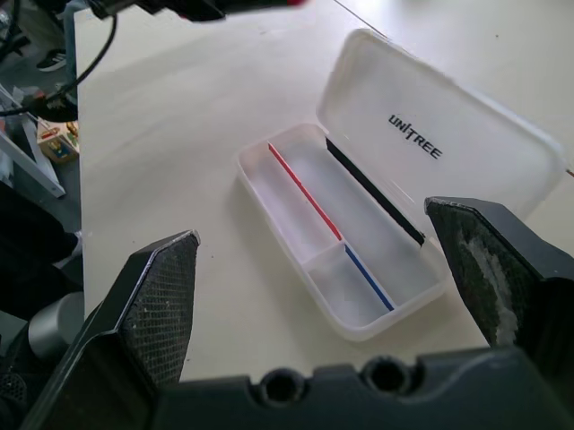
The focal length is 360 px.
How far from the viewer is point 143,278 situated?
0.234 feet

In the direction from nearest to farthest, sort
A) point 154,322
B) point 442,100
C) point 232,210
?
point 154,322
point 442,100
point 232,210

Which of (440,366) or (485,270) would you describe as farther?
(485,270)

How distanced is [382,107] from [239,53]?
269 millimetres

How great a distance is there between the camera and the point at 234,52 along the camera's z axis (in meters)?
0.462

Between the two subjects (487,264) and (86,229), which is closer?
(487,264)

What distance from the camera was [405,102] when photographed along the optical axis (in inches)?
9.75

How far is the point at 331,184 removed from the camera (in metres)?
0.305

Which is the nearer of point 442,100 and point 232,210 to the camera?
point 442,100

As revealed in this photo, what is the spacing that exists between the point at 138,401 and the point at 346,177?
0.870 feet

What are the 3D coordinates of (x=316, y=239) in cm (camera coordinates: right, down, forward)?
(2.6, 1.9, 27.1)

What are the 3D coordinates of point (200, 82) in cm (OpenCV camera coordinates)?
(-9.9, -16.0, 42.7)

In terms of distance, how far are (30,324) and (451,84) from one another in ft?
1.562

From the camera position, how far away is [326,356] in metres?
0.219

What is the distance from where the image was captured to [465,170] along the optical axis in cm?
21.4

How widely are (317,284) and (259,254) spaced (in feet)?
0.162

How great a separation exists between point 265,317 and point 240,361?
0.032 metres

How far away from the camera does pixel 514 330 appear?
0.066 m

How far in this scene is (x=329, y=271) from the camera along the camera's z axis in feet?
0.832

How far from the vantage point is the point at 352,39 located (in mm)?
282

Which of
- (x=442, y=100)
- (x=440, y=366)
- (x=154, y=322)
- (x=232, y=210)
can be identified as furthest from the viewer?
(x=232, y=210)

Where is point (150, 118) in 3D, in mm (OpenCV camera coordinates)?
(-148, -108, 393)
